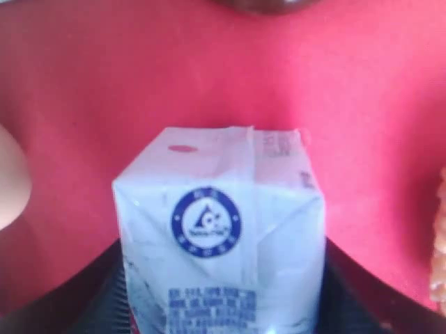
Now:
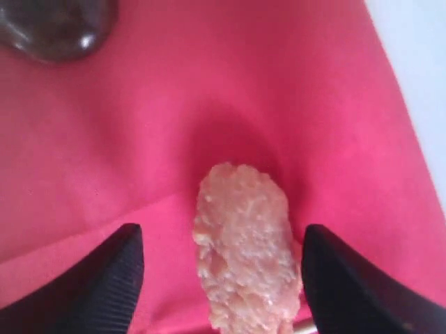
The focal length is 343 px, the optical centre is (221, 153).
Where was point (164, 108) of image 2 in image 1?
[405, 69]
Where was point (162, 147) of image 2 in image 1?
[391, 120]
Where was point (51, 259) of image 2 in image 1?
hidden
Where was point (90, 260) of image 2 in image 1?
on the gripper
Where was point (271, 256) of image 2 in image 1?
out of view
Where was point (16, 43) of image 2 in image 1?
out of view
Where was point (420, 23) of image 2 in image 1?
out of view
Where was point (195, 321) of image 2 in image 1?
hidden
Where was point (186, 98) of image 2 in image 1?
[439, 57]
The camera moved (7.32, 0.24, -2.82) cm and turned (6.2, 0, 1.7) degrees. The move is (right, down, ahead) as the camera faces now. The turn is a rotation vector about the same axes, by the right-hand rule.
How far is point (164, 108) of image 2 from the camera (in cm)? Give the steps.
Match in image 1: (405, 69)
Lens distortion: small
Corrected for the turn = (405, 69) rotated by (-6.2, 0, -1.7) degrees = (399, 102)
Disparity in x = 399 − 164 = 235 px
Pixels from centre = 399 − 221 = 178 px
Depth = (focal length × move right − pixels from centre × move ahead) / disparity = (343 × 7.32 − 178 × (-2.82)) / 235 = (2510.76 − (-501.96)) / 235 = 3012.72 / 235 = 12.8 cm
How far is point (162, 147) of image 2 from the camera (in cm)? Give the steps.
Match in image 1: (391, 120)
Lens distortion: small
Corrected for the turn = (391, 120) rotated by (-6.2, 0, -1.7) degrees = (390, 152)
Disparity in x = 390 − 162 = 228 px
Pixels from centre = 390 − 221 = 169 px
Depth = (focal length × move right − pixels from centre × move ahead) / disparity = (343 × 7.32 − 169 × (-2.82)) / 228 = (2510.76 − (-476.58)) / 228 = 2987.34 / 228 = 13.1 cm
